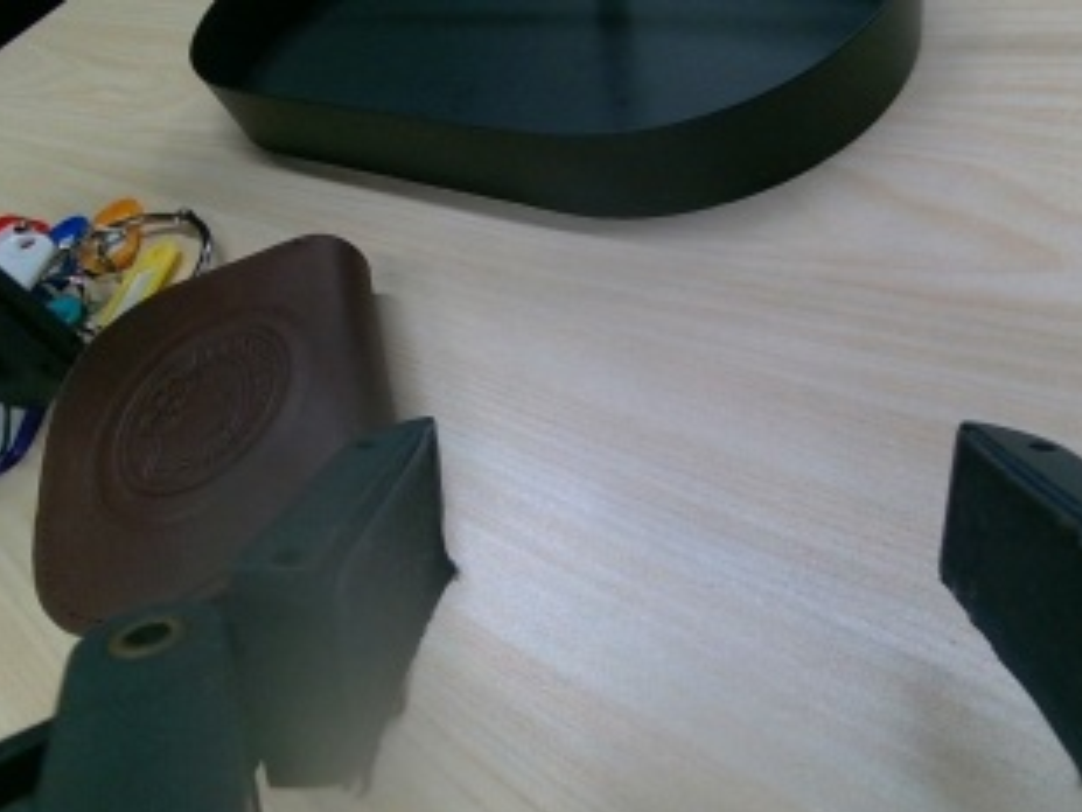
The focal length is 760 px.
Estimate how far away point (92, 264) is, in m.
0.275
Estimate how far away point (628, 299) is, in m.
0.201
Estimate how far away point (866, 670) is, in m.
0.135
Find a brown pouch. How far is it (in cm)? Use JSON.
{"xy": [225, 386], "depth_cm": 18.3}
